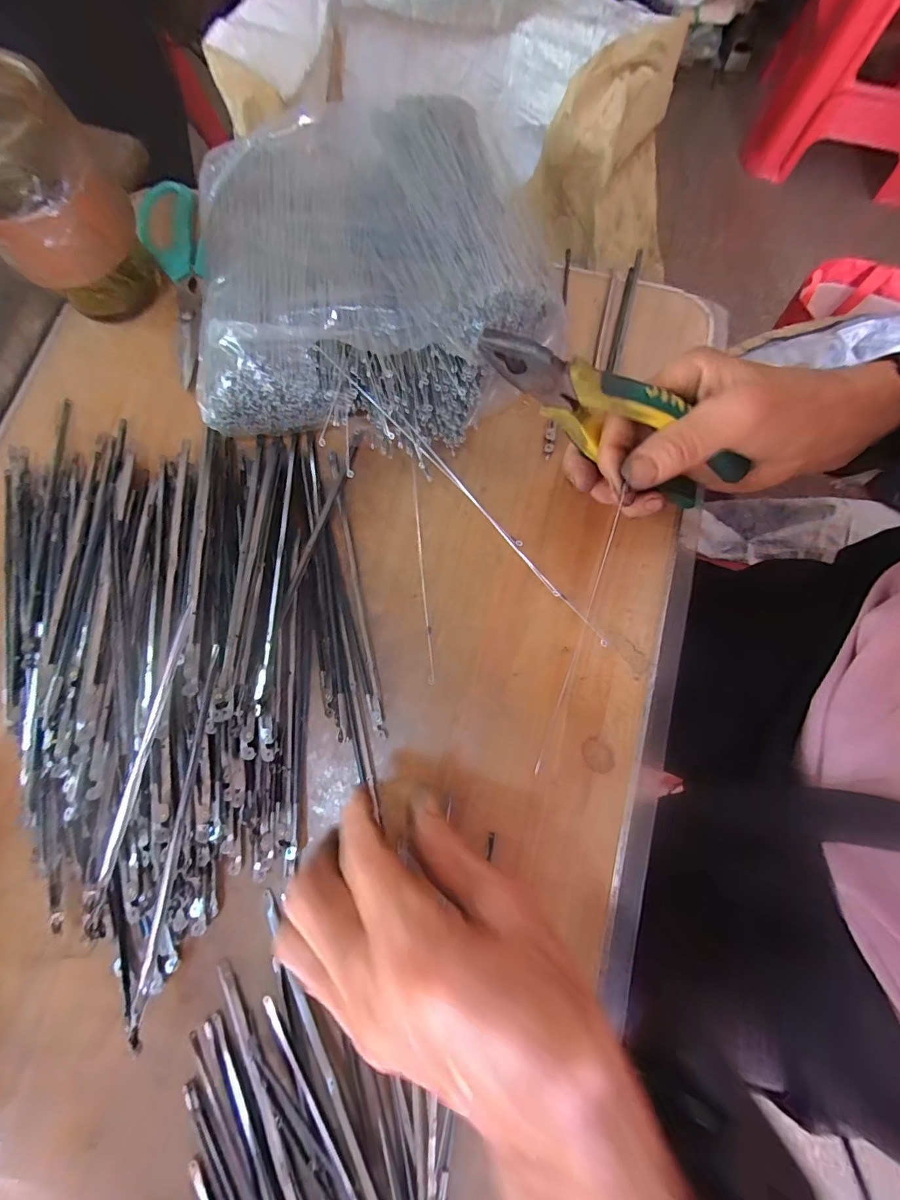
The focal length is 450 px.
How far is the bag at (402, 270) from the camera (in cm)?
29.3
